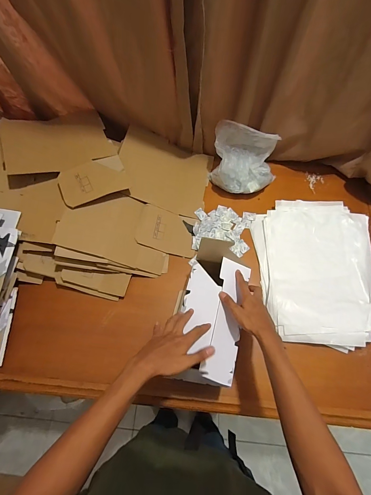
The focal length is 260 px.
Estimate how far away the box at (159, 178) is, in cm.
85.9
